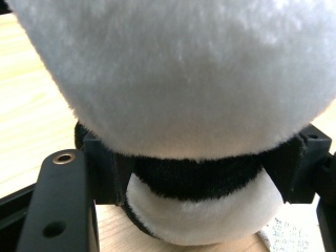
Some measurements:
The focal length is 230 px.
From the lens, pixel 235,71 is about 4.2 cm away.
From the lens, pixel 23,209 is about 6.8 cm away.
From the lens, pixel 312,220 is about 15.9 cm away.
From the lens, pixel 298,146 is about 7.7 cm away.
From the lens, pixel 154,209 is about 9.8 cm away.
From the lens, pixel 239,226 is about 10.1 cm away.
